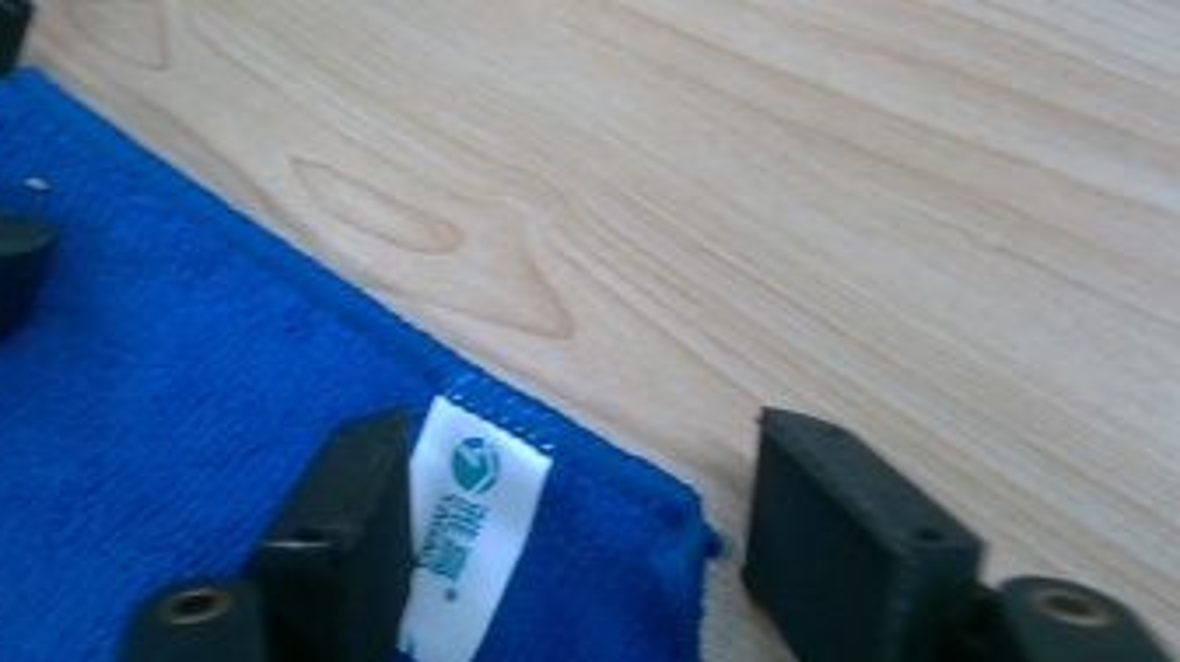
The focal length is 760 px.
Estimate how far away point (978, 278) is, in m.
0.123
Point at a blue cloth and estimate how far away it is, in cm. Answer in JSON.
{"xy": [29, 478], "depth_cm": 9.7}
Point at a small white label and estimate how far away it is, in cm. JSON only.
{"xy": [477, 474], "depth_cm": 9.0}
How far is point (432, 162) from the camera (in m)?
0.137
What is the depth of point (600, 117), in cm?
13.9
